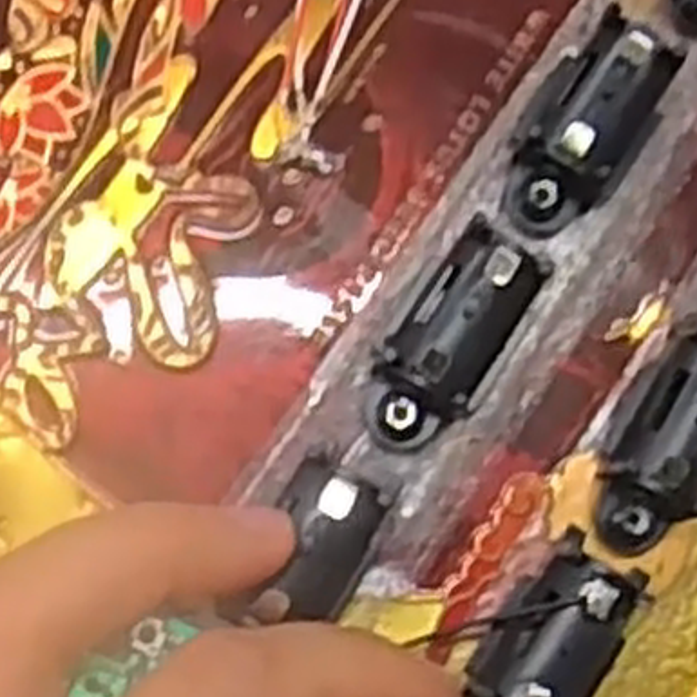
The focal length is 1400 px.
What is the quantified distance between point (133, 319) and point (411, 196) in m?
0.05

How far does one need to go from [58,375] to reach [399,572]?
5.8 centimetres

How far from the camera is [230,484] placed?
0.685ft

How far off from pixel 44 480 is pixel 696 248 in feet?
0.35

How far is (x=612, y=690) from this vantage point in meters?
0.21

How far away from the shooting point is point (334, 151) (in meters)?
0.22

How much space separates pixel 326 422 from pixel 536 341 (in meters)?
0.04

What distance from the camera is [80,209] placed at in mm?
215

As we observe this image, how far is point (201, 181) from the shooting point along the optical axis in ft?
0.71

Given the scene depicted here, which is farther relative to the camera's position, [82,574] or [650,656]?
[650,656]

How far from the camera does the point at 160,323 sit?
0.21m

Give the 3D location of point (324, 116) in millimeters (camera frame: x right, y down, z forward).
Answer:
(-4, -36, 218)

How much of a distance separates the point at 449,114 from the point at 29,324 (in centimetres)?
7.1

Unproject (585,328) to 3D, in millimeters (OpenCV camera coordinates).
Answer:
(37, -3, 215)

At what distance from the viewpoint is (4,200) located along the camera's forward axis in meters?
0.21

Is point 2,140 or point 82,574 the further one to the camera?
point 2,140

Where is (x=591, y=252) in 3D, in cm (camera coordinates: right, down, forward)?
(3.8, -1.5, 21.7)

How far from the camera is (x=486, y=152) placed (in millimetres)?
219

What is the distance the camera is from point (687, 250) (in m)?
0.22

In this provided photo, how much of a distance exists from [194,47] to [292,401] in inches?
2.24
